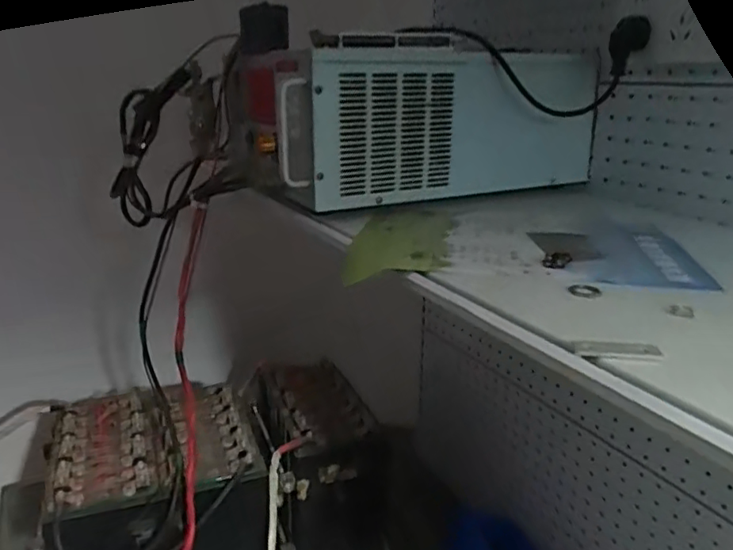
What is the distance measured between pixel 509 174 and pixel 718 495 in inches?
17.00

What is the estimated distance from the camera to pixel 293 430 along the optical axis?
0.87 m

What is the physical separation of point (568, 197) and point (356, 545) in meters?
0.61

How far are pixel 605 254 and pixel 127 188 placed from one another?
504 millimetres

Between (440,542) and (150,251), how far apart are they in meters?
0.61

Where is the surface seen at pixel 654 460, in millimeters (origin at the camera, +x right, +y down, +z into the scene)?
(352, 226, 730)

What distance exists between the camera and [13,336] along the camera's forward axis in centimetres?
94.5

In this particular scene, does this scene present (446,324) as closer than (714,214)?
No

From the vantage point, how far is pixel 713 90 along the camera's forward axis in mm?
611

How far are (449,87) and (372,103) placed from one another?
0.327 ft

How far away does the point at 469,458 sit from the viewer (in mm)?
1022

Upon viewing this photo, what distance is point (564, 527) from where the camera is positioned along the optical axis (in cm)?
86.9

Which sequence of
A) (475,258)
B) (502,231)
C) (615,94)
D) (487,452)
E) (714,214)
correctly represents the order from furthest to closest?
(487,452)
(615,94)
(714,214)
(502,231)
(475,258)

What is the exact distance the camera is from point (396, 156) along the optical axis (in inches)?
25.12

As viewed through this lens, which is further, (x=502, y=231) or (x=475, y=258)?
(x=502, y=231)

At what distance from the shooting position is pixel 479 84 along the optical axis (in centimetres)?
66.6

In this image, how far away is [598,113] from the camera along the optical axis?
2.399 feet

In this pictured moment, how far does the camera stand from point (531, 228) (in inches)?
22.69

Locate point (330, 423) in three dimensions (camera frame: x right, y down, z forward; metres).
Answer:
(-0.055, 0.224, 0.904)

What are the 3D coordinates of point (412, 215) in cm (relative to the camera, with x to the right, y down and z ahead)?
(4.8, -6.1, 61.9)

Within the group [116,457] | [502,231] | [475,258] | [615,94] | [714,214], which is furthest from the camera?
[116,457]

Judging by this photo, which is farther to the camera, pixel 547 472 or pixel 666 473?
pixel 547 472

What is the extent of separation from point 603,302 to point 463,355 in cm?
66.2
